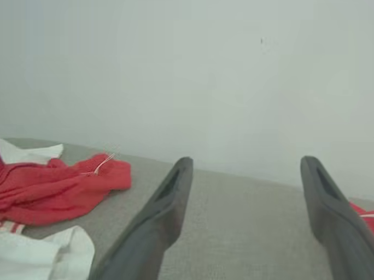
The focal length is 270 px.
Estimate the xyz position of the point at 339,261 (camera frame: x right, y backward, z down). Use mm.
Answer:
(42, -64, 34)

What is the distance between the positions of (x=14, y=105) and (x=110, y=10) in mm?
291

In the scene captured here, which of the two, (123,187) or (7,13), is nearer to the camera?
(123,187)

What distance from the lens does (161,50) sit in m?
0.583

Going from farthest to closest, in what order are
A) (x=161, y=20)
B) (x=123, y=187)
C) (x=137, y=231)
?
(x=161, y=20) > (x=123, y=187) > (x=137, y=231)

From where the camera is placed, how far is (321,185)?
0.083 metres

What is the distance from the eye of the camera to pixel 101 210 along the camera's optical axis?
33.2 centimetres

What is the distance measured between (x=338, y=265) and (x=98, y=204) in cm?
31.8

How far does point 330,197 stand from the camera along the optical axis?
0.254ft

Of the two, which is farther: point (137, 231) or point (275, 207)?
point (275, 207)

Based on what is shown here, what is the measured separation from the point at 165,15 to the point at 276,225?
0.457 metres

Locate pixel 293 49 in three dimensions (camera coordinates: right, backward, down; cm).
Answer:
(22.8, -55.1, -19.8)

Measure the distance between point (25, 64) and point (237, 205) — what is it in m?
0.527

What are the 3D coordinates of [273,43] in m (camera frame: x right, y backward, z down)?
(0.184, -0.552, -0.209)

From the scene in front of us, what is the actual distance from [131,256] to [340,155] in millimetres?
672

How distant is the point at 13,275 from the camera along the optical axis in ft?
0.711

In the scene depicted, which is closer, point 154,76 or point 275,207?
point 275,207

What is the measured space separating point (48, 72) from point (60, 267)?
48.8cm

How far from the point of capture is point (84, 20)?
0.582m

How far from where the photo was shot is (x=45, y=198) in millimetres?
302

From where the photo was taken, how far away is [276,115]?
0.596m

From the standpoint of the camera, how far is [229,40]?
1.841ft

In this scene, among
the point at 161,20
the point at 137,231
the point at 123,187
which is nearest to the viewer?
the point at 137,231
